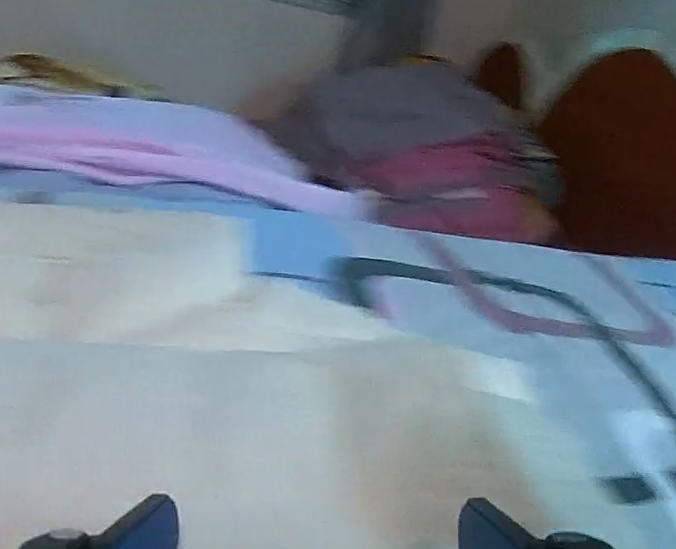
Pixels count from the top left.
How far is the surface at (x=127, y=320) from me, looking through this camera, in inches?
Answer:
11.1 in.
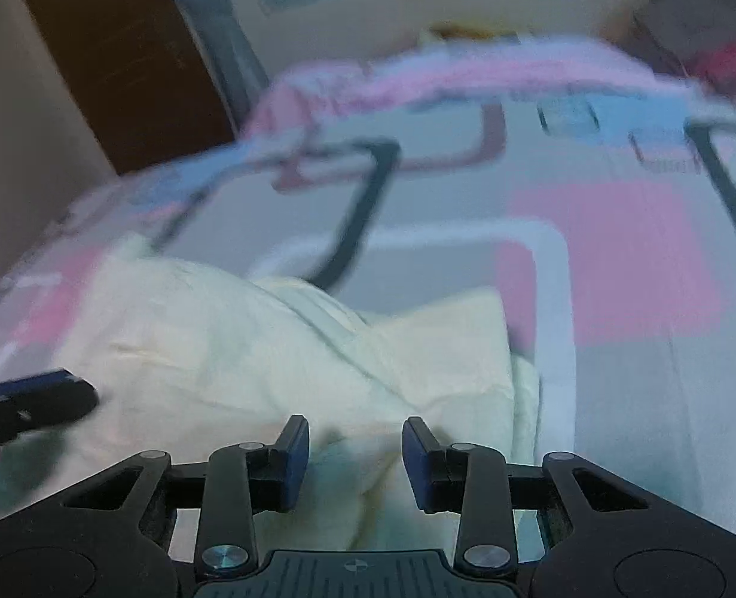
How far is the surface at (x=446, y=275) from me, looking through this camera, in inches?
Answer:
11.7 in.
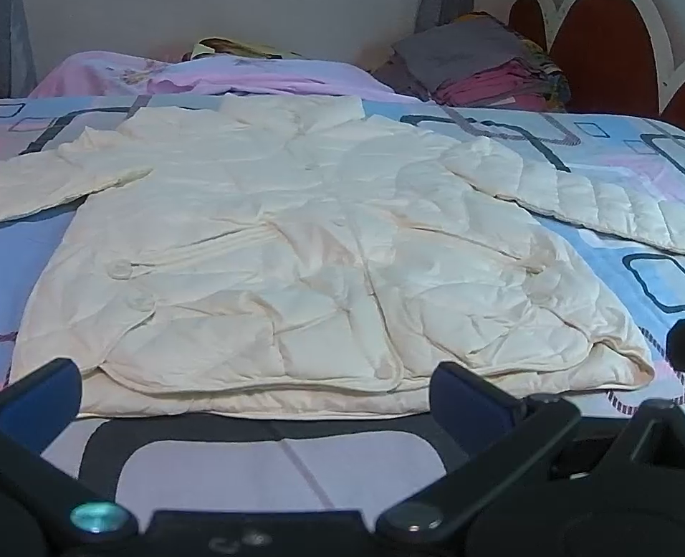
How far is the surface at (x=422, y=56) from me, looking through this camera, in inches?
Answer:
72.1 in.
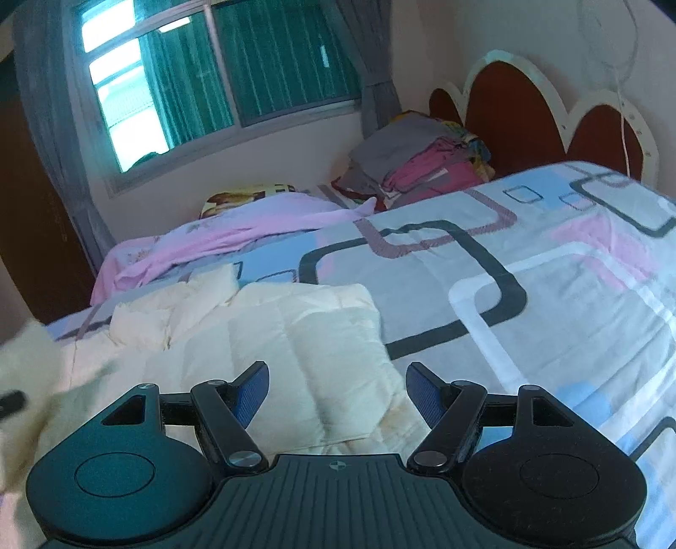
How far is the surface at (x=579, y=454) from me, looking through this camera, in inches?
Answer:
1.9 in.
